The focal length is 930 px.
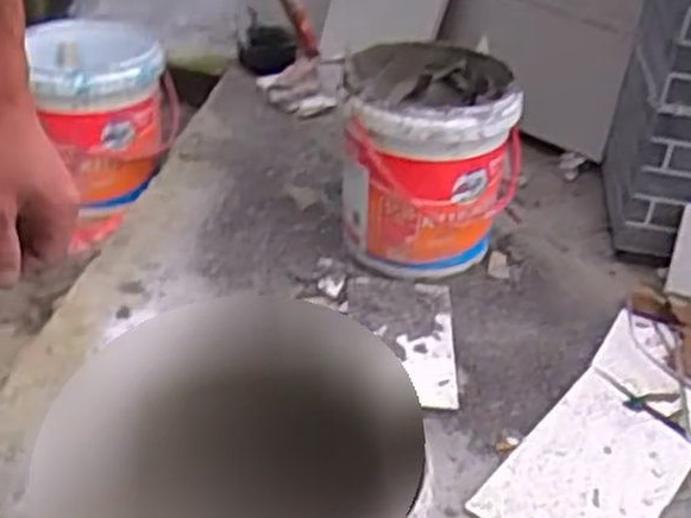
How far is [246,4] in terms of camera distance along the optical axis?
99.39 inches

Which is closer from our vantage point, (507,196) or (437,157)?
(437,157)

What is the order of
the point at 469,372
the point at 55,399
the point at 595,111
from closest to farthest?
the point at 55,399 → the point at 469,372 → the point at 595,111

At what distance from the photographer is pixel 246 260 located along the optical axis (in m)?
1.721

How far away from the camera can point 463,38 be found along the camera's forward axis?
223.3cm

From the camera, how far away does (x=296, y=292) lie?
166.9cm

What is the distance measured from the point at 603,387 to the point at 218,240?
0.750 metres

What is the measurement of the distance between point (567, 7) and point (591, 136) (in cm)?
29.5

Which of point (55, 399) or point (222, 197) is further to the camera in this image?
point (222, 197)

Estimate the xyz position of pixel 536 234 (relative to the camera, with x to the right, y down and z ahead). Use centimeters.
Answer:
(40.6, -5.2, 196.7)

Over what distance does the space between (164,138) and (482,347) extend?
0.889m

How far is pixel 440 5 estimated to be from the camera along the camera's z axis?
2.182 metres

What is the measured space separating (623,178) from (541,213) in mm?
199

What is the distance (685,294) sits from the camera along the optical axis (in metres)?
1.746

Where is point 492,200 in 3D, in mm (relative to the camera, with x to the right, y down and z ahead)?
(276, -110, 1739)

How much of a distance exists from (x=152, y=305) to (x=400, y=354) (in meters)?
0.428

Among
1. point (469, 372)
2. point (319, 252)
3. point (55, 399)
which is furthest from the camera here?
point (319, 252)

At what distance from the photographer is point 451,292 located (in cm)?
171.1

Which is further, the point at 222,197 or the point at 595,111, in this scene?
the point at 595,111

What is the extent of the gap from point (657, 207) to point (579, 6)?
0.546 meters

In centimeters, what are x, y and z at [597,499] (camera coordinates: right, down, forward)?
(35.9, 34.3, 131.8)

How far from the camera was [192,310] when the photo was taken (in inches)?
63.06

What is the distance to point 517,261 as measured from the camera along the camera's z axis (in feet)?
6.008
